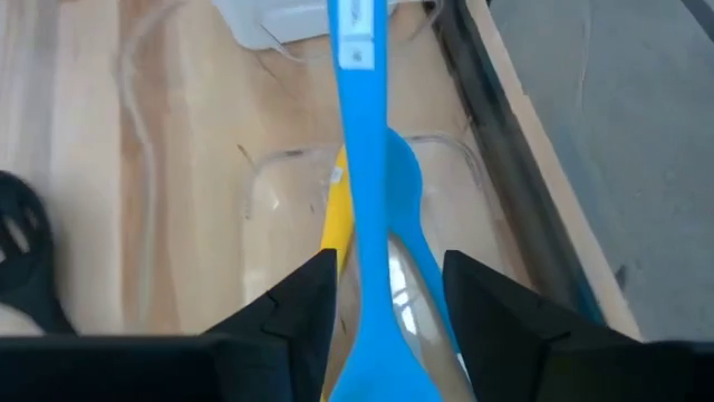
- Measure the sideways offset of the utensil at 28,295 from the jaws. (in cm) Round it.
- Left by 19 cm
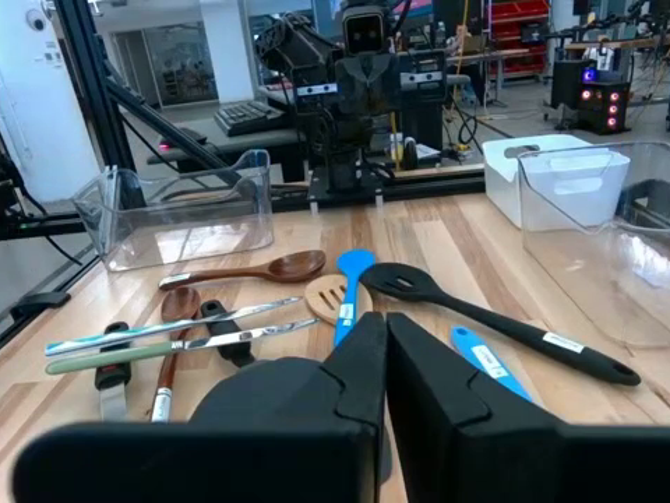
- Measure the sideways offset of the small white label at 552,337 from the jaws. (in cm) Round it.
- Right by 16 cm
